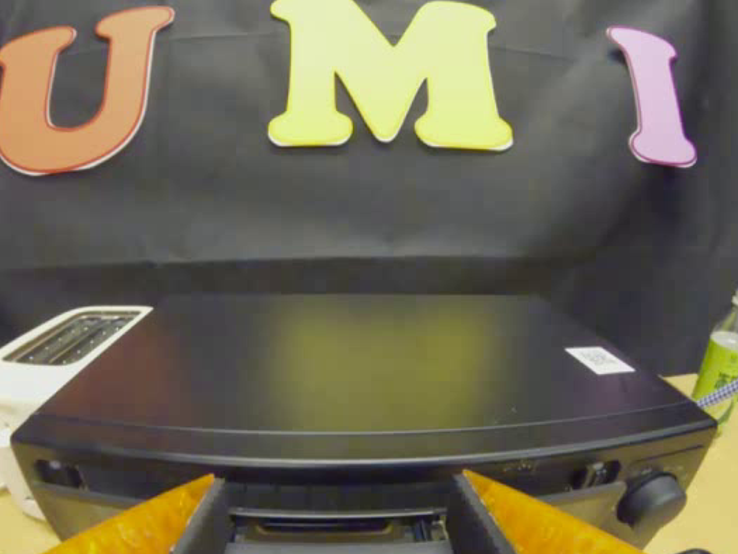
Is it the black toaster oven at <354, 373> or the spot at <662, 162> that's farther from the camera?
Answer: spot at <662, 162>
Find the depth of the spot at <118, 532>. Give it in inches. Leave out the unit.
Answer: 3.5
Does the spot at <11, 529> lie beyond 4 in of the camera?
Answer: Yep
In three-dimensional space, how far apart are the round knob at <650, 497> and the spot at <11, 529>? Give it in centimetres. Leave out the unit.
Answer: 44.7
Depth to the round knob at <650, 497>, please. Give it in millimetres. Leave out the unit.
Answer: 144
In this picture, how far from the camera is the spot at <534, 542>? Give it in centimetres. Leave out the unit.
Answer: 9.2
